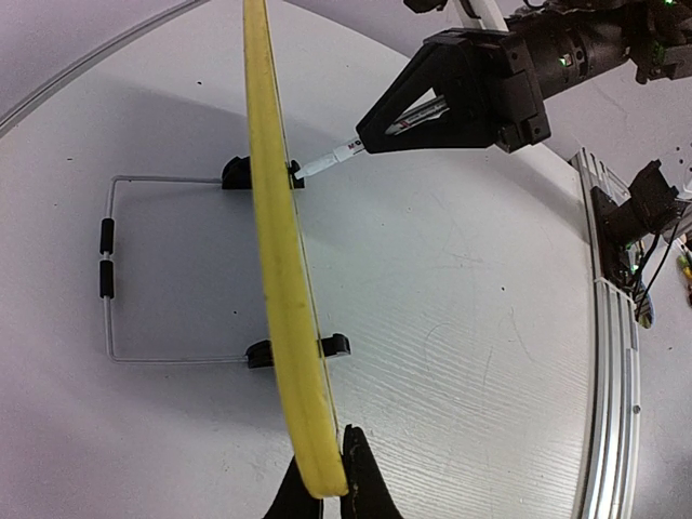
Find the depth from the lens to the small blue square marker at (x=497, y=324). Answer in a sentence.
This image doesn't seem to have a small blue square marker in it.
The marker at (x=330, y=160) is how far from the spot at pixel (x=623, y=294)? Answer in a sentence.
The estimated distance from the marker at (x=330, y=160) to the spot at pixel (x=623, y=294) is 47.3 cm.
